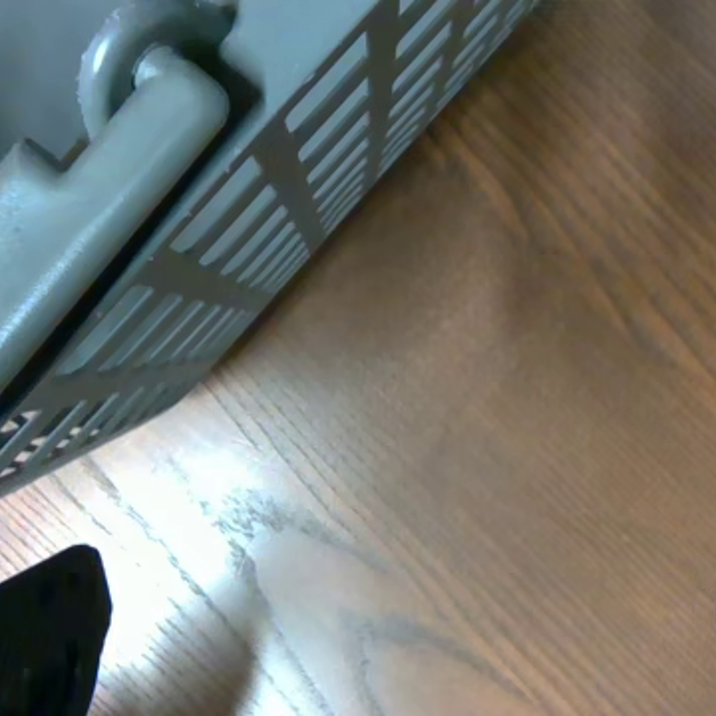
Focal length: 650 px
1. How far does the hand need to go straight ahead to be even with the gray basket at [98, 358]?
66 mm.
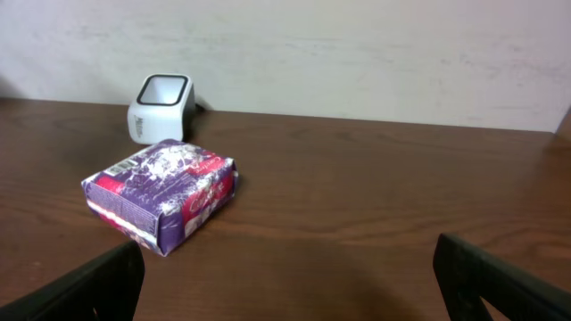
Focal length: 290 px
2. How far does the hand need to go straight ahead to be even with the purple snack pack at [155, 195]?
169 mm.
